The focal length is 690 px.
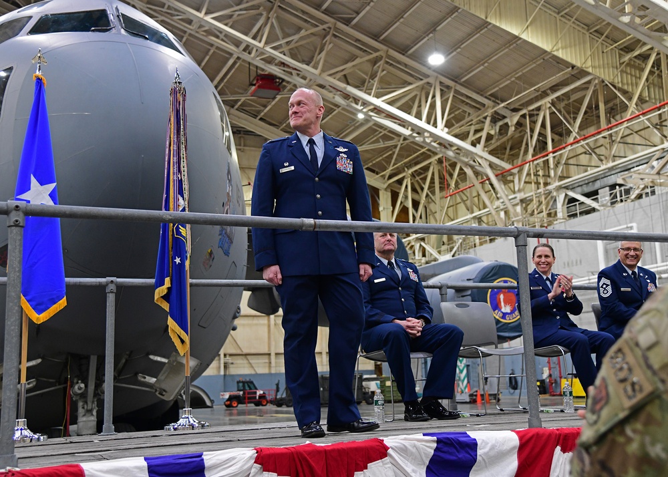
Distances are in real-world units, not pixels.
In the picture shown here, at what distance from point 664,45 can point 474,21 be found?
4.54m

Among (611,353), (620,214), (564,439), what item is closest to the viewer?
(611,353)

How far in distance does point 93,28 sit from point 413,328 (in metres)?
3.33

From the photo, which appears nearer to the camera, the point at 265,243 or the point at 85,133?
the point at 265,243

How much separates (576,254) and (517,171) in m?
3.70

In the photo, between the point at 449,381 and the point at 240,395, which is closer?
the point at 449,381

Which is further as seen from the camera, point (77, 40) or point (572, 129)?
point (572, 129)

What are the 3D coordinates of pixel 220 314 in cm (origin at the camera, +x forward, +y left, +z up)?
(550, 91, -60)

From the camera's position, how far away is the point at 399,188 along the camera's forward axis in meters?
27.5

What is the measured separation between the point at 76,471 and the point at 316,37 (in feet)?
58.5

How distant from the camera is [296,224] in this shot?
115 inches

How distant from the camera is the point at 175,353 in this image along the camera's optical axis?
5.00 m

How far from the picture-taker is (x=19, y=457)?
266cm

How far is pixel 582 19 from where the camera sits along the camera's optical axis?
56.7 feet

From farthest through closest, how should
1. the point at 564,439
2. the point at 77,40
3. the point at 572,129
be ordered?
1. the point at 572,129
2. the point at 77,40
3. the point at 564,439

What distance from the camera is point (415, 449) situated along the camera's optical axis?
2.62 metres

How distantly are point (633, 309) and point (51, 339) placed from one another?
411 centimetres

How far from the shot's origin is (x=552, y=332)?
511 cm

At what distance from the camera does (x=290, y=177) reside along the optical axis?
3.51 m

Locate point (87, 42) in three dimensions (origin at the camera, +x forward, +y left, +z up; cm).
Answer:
(497, 177, 141)

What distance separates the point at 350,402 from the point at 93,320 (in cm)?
203

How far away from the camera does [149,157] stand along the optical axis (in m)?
4.52

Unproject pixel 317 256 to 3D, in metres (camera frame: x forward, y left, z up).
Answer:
(3.37, 0.08, -0.09)
